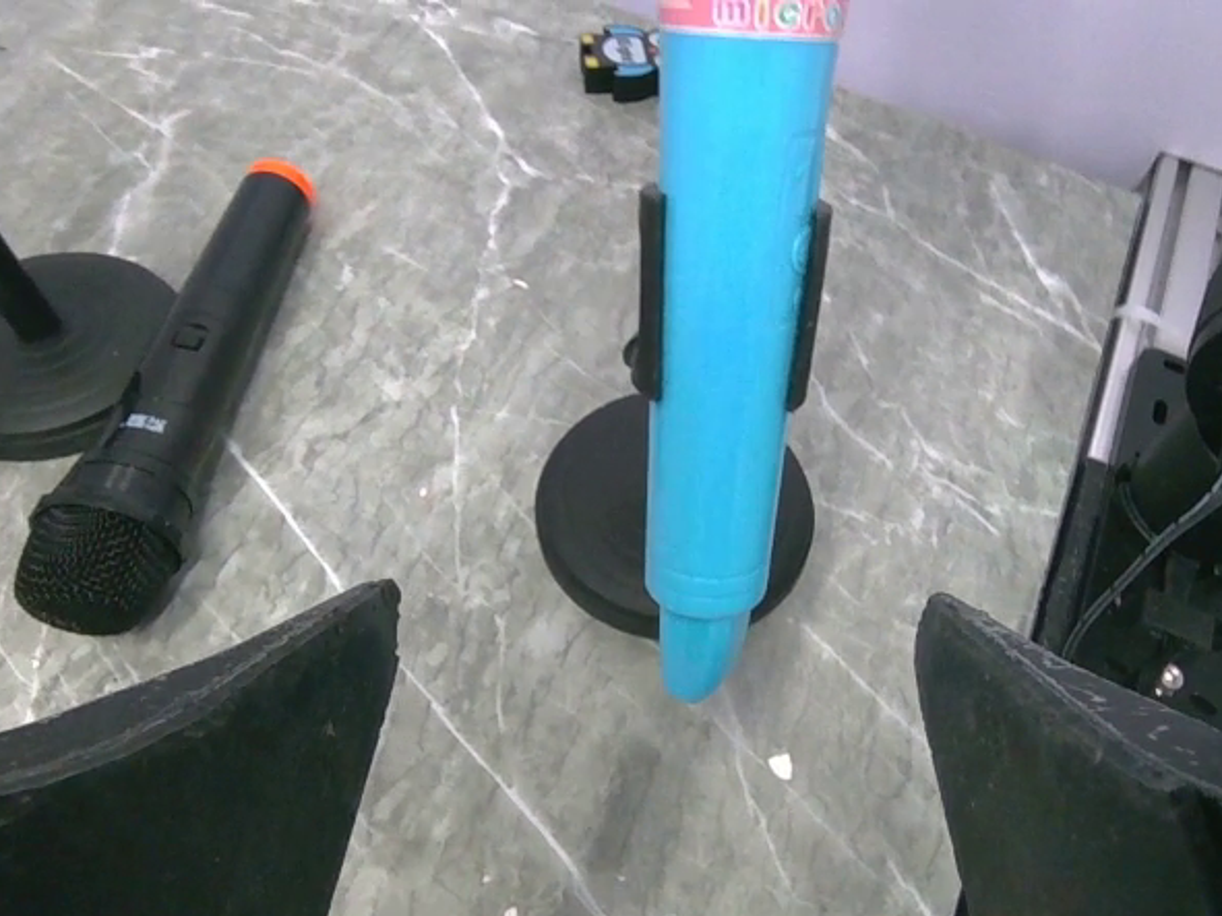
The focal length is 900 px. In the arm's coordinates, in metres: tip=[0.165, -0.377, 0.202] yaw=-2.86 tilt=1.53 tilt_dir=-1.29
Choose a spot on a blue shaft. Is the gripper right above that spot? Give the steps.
Blue shaft: pixel (745, 83)
Going straight down, the gripper lands at: (612, 883)
Error right in the image ~ 0.011 m
Error up in the image ~ 0.088 m
Image right, in the arm's axes = (cos(yaw), sin(yaw)) = (cos(-2.86), sin(-2.86)) = (-0.961, -0.278)
Image up, in the arm's axes = (-sin(yaw), cos(yaw)) = (0.278, -0.961)
Move = error right * image right + error up * image up = 0.011 * (-0.961, -0.278) + 0.088 * (0.278, -0.961) = (0.014, -0.088) m
Goal = tip + move = (0.165, -0.377) + (0.014, -0.088) = (0.179, -0.465) m
Length of the move = sqrt(0.014**2 + (-0.088)**2) = 0.089 m
Lined up (within 0.02 m)? 0.089 >= 0.02, so no
